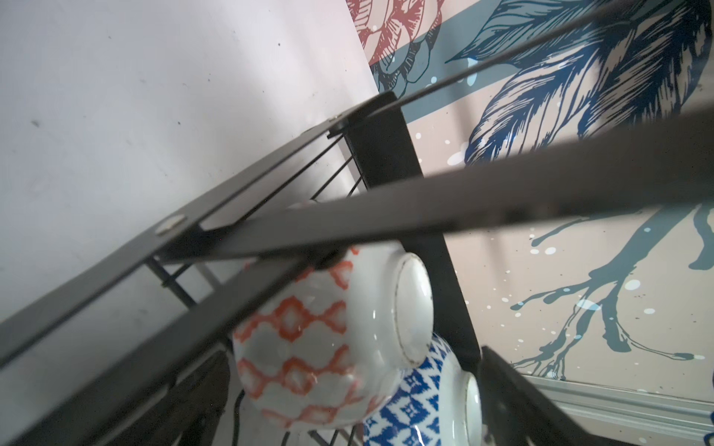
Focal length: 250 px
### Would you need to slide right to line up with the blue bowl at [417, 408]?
Yes.

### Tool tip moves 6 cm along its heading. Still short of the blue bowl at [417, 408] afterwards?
No.

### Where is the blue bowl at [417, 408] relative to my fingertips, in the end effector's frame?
Right by 3.6 cm, down by 7.1 cm and forward by 2.4 cm.

